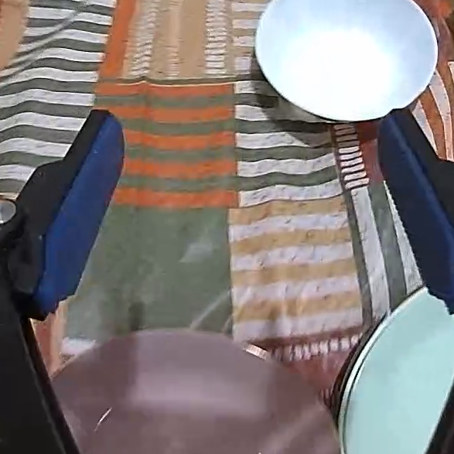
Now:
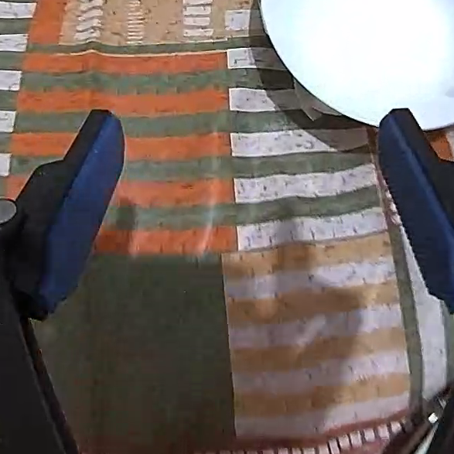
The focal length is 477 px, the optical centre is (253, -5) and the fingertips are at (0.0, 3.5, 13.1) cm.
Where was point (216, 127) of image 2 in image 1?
[226, 129]
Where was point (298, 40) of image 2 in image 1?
[281, 71]
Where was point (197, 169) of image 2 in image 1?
[212, 155]
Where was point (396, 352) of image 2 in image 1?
[350, 276]
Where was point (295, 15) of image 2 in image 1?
[282, 55]
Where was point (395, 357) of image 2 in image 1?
[349, 280]
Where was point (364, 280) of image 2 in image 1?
[326, 226]
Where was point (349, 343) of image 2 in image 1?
[317, 269]
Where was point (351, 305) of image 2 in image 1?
[317, 242]
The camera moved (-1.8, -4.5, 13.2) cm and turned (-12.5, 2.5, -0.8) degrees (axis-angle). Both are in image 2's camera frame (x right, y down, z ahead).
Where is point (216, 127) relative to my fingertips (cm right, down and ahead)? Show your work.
Same point in image 1: (226, 129)
Lens distortion: small
Without the rotation = (226, 129) rotated by (12.5, -2.5, 0.8) degrees = (205, 21)
Parallax in y = 21 - 127 = -106 px
Pixels from centre = 21 - (-5) = 26 px
Depth = (focal length × move down - pixels from centre × move ahead) / parallax = (477 × (-4.5) - 26 × 13.2) / (-106) = (-2146.5 - 343.2) / (-106) = -2489.7 / (-106) = 23.5 cm
Right of the camera ≈ -1.9 cm
Down from the camera ≈ 6.7 cm
Offset = (right, down, depth) - fingertips = (-1.9, 6.7, 23.5) - (0.0, 3.5, 13.1) = (-1.9, 3.2, 10.4) cm
Between the fingers? no
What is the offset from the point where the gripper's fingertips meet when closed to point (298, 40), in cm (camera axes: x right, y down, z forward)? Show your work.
Same point in image 1: (281, 71)
Lens distortion: small
Without the rotation = (281, 71) rotated by (12.5, -2.5, 0.8) degrees = (260, -34)
Parallax in y = -34 - 40 = -74 px
Pixels from centre = -34 - (-5) = -29 px
Depth = (focal length × move down - pixels from centre × move ahead) / parallax = (477 × (-4.5) - (-29) × 13.2) / (-74) = (-2146.5 - (-382.8)) / (-74) = -1763.7 / (-74) = 23.8 cm
Right of the camera = (x - centre x) × depth / focal length = (298 - 253) × 23.8 / 477 = 2.2 cm
Down from the camera = (y - centre y) × depth / focal length = (40 - (-5)) × 23.8 / 477 = 2.2 cm
Offset = (right, down, depth) - fingertips = (2.2, 2.2, 23.8) - (0.0, 3.5, 13.1) = (2.2, -1.3, 10.7) cm
Between the fingers? no
